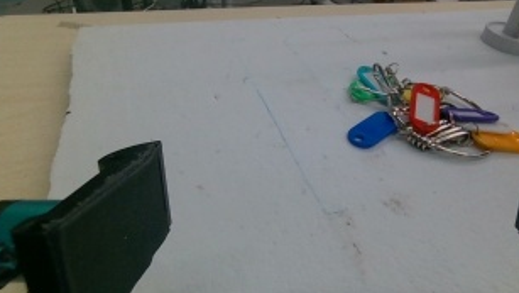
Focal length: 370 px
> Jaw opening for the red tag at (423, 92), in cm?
2.2 centimetres
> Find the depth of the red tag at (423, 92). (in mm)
277 millimetres
